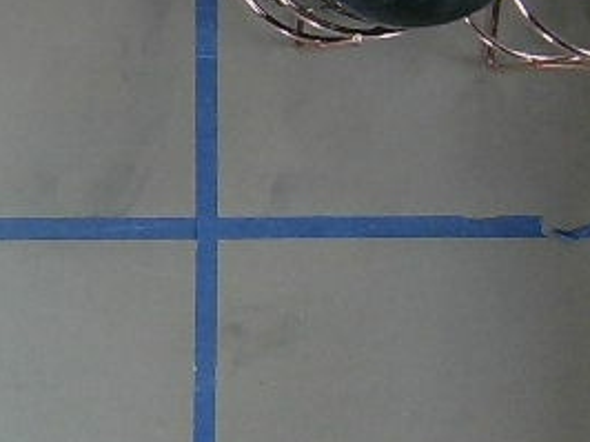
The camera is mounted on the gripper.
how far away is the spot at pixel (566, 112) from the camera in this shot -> 0.485 m.
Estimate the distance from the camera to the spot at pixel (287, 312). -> 0.474 m.
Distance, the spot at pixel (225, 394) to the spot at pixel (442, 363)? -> 0.101 m.
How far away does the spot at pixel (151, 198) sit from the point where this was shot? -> 0.457 m.
